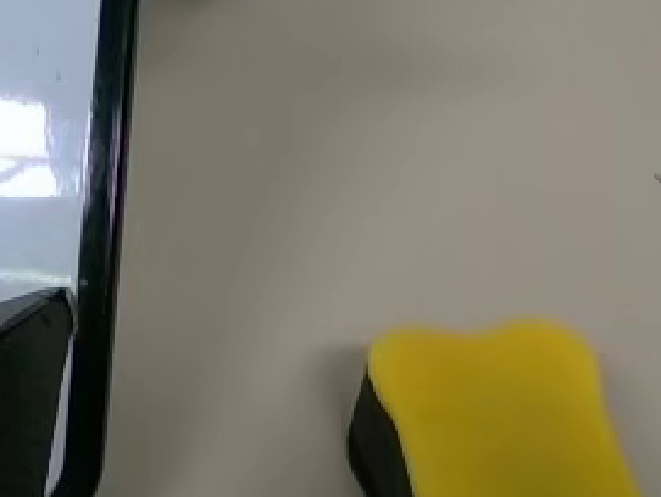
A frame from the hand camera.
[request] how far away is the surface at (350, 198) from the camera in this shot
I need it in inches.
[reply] 7.8 in.
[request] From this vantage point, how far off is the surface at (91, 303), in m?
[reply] 0.146 m.
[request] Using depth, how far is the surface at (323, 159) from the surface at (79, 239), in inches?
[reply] 2.7 in.
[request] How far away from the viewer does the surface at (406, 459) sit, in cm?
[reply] 14.0 cm.
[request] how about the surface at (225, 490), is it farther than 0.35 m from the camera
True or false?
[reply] False.
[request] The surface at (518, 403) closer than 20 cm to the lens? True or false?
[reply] True.
